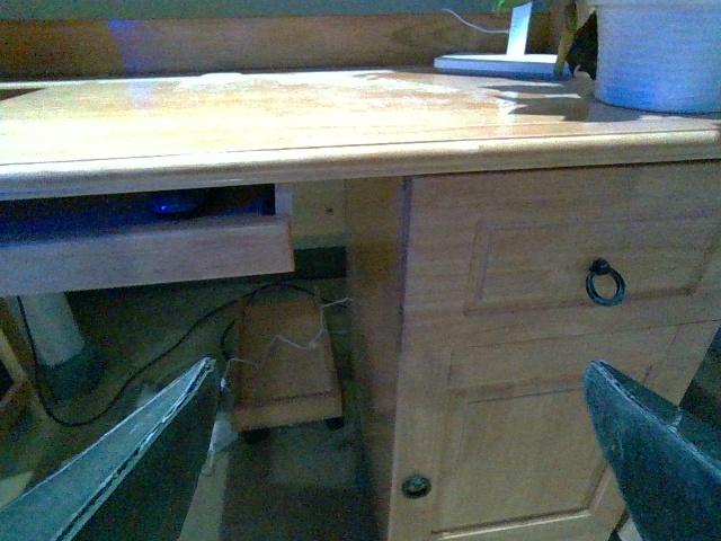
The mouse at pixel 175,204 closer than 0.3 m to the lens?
No
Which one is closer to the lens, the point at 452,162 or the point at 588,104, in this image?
The point at 452,162
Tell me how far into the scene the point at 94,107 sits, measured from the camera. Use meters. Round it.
Approximately 0.51 m
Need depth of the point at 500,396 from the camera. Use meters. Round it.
Approximately 0.53 m
